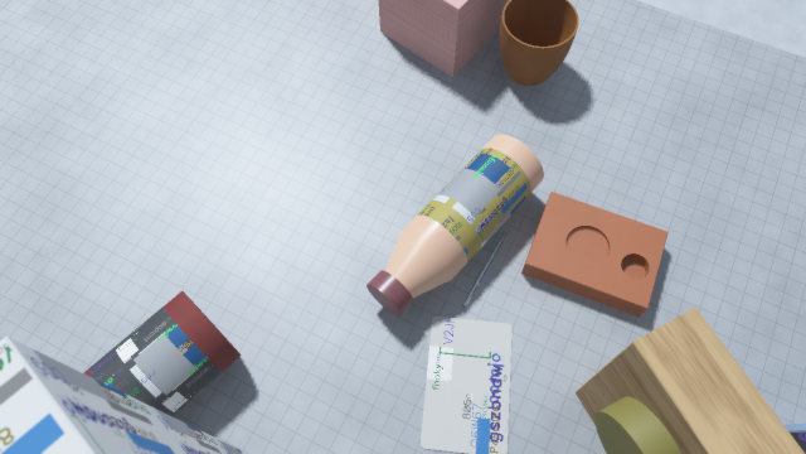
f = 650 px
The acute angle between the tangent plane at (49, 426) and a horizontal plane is 0°.
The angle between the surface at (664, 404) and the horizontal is 90°.
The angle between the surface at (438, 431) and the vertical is 90°.
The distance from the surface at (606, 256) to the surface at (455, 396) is 5 inches.
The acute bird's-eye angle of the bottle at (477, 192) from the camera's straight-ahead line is 44°.
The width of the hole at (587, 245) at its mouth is 1 inch.
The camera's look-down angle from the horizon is 65°.
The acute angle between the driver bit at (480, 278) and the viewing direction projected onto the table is 32°.
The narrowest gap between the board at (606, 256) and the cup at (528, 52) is 4 inches.
